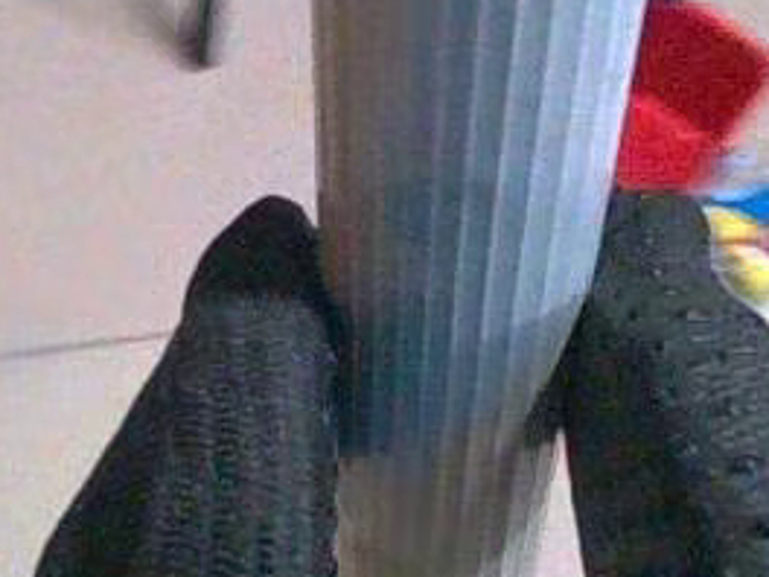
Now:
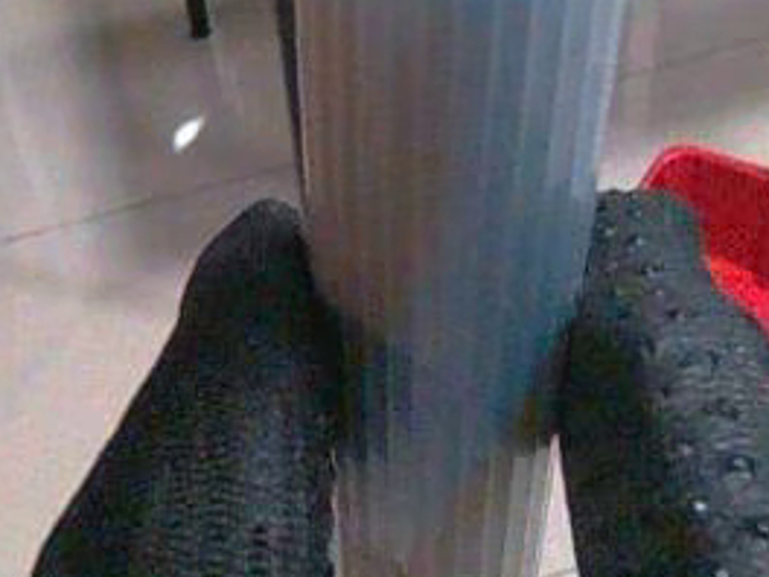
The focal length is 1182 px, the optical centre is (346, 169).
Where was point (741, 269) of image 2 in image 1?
hidden
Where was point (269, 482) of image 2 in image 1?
on the gripper
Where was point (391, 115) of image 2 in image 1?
moved
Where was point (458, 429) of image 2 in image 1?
on the gripper
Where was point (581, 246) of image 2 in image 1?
on the gripper
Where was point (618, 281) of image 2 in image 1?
on the gripper
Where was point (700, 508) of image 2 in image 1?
on the gripper
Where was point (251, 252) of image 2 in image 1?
on the gripper
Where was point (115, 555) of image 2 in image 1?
on the gripper
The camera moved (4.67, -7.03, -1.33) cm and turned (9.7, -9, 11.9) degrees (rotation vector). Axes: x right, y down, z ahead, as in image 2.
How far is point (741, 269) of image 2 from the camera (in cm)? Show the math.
Same point in image 1: hidden, so can't triangulate
Estimated depth ~ 110.3 cm
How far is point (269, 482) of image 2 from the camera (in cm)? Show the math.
Same point in image 1: it moves with the camera, so can't triangulate
Estimated depth ~ 6.5 cm
